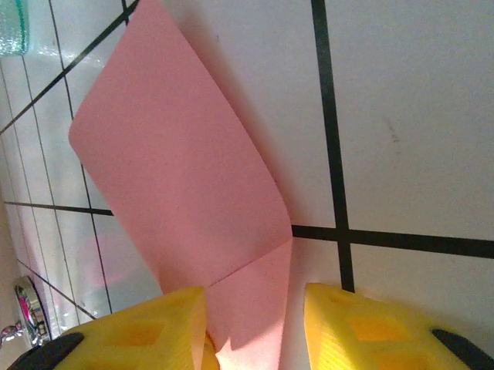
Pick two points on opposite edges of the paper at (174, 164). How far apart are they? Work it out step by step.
Actual size ≈ 14.2 cm
Opposite edges: (108, 60), (282, 333)
Apparent size = √((282 − 108)² + (333 − 60)²) = 324 px
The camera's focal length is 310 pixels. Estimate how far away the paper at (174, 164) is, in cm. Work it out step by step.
Depth = focal length × actual size ÷ apparent size = 310 × 14.2 ÷ 324 = 13.6 cm
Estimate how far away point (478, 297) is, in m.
0.07
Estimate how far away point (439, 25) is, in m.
0.06
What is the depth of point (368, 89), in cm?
7.4
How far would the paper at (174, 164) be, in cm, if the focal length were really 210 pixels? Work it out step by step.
Depth = focal length × actual size ÷ apparent size = 210 × 14.2 ÷ 324 = 9.2 cm
